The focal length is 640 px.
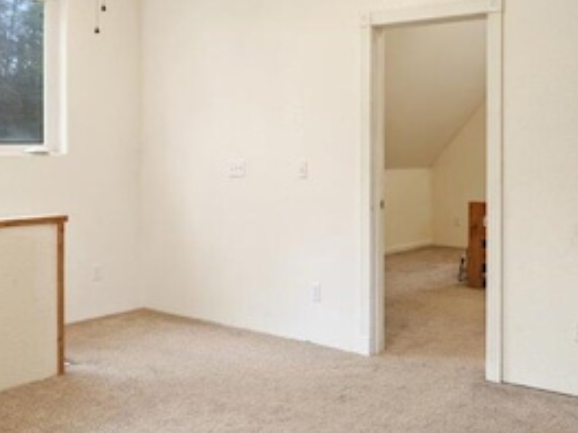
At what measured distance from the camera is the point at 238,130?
4797 millimetres

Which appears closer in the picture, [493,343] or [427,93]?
[493,343]

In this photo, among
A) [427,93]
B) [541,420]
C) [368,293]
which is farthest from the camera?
[427,93]

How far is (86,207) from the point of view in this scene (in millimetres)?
5302

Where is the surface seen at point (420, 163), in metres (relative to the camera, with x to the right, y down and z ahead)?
(1.70, -0.68, 8.03)

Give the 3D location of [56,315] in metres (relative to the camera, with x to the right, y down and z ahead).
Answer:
(-1.23, 0.53, 4.04)

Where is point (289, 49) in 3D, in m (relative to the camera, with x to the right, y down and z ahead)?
(0.02, -1.13, 4.38)

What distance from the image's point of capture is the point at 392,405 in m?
3.20

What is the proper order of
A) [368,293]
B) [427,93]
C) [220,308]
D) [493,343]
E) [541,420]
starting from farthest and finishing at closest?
[427,93]
[220,308]
[368,293]
[493,343]
[541,420]

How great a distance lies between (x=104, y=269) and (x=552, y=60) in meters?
3.75

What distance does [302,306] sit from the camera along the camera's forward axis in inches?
175

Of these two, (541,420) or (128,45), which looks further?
(128,45)

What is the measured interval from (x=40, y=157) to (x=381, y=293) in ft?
8.69

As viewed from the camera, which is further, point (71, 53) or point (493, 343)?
point (71, 53)

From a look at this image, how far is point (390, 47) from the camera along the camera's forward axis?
5701mm

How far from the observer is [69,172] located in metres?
5.20

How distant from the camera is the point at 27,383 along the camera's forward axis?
3.92 metres

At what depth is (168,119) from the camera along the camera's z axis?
17.6ft

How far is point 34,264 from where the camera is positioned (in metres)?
3.92

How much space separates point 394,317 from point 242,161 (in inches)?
63.1

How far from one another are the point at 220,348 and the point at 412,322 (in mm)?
1340

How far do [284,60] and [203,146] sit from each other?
1.03 metres

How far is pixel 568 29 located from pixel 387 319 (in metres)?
2.55
